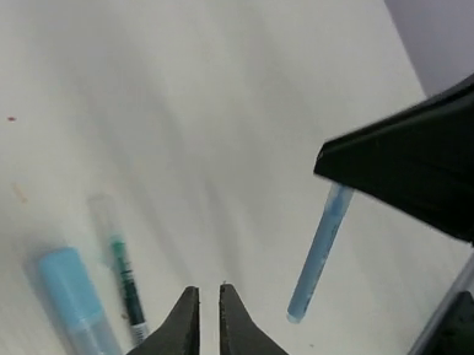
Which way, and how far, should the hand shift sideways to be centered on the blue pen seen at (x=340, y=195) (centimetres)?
Right by 7.0 centimetres
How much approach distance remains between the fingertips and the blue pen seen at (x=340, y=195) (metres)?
Approx. 0.099 metres
